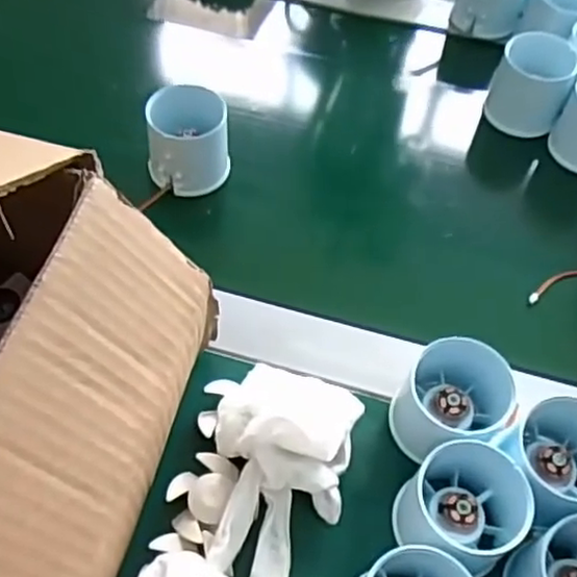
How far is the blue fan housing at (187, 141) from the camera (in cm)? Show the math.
Edges: (187, 84), (187, 197)
Physical size: about 7.4 cm
Size in pixels = 197 - 84 = 113 px
Focal length: about 700 px
Depth = focal length * physical size / size in pixels = 700 * 7.4 / 113 = 45.8 cm
